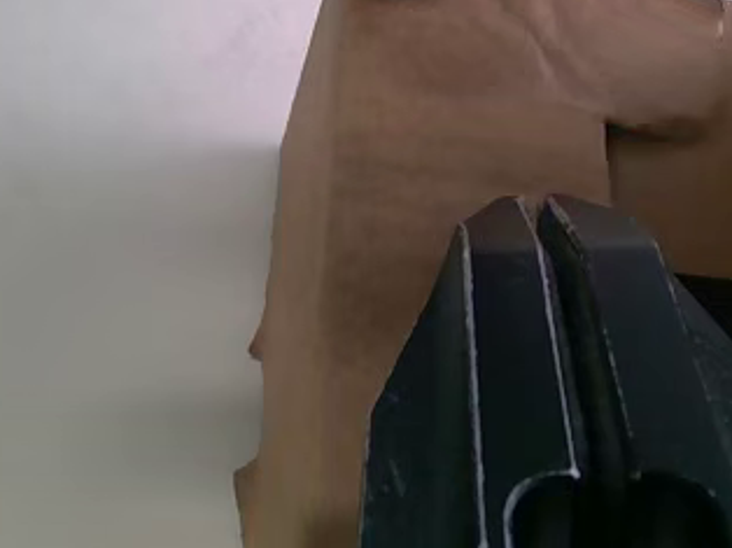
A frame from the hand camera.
Is pixel (574, 87) more remote from the camera than pixel (542, 360)?
1: No
2: Yes
Answer: 2: Yes
What's the camera depth reading for pixel (297, 164)?
1: 13.2 cm
2: 6.4 cm
Answer: 1: 13.2 cm
Give me the depth of pixel (180, 546).
1: 1.6 cm
2: 3.3 cm
3: 13.4 cm
4: 6.6 cm
Answer: 3: 13.4 cm
